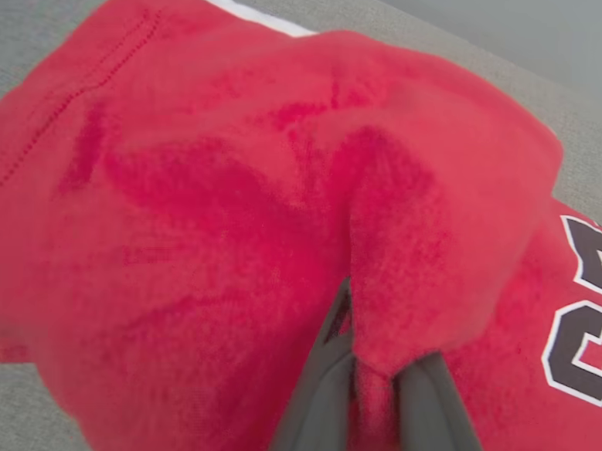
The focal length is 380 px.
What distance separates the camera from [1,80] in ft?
0.76

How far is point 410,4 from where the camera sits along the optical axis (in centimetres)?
49.0

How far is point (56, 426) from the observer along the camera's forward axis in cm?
17.0

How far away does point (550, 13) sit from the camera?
40.4cm

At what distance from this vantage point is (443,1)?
466mm

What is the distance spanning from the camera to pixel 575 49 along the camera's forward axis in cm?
42.0

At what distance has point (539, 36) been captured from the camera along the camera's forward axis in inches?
16.99

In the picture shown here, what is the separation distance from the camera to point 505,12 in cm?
43.3
